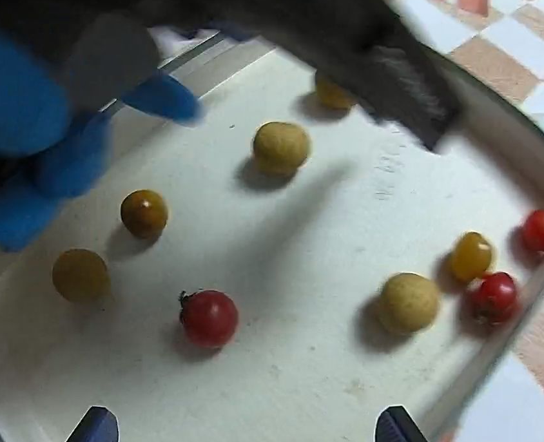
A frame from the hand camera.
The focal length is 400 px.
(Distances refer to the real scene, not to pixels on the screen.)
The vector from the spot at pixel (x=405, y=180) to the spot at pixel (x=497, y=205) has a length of 5 centimeters.
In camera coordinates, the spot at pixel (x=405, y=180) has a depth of 19 centimeters.
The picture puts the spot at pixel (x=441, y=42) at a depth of 25 centimeters.
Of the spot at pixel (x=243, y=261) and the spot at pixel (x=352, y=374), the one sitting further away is the spot at pixel (x=243, y=261).
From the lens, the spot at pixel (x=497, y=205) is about 18 centimeters away.
